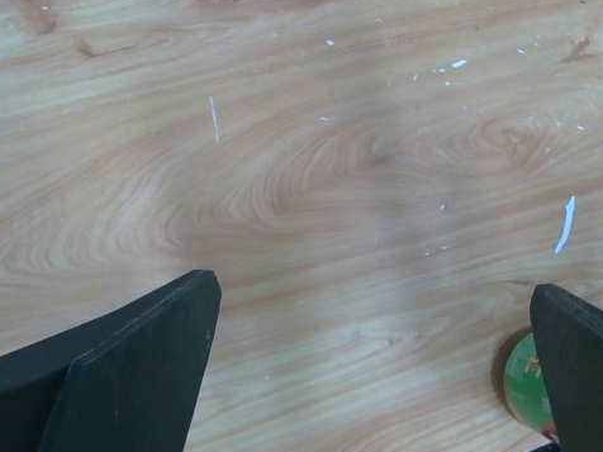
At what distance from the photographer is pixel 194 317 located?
5.44 inches

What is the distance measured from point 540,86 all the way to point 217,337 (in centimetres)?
21.8

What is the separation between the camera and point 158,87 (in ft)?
0.898

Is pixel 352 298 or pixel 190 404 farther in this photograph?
pixel 352 298

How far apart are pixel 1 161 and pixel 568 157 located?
285mm

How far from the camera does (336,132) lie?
0.917ft

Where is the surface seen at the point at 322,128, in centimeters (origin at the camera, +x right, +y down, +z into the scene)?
(1.1, -5.0, 27.9)

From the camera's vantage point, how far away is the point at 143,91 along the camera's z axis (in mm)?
273

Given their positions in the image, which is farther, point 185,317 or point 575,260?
point 575,260

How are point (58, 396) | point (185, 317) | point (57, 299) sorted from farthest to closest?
point (57, 299) > point (185, 317) > point (58, 396)

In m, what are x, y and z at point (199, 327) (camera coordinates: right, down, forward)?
(-0.025, 0.026, 0.143)

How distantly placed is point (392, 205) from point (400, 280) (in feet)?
0.127

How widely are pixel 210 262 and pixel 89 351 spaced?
0.175 metres

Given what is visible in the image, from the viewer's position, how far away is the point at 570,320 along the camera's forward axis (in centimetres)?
11.2

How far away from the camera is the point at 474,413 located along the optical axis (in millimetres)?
277

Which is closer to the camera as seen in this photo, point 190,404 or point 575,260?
point 190,404

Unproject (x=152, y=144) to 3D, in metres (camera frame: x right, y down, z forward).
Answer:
(-0.070, -0.039, 0.272)

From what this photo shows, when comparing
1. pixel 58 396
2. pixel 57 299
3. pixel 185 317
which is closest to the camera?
pixel 58 396

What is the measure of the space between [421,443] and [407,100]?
178 millimetres

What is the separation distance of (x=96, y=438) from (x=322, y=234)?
0.623 feet

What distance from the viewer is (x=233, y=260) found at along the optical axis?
27.2 cm

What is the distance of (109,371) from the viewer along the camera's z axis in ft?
0.320

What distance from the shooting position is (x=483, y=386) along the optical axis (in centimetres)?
27.8
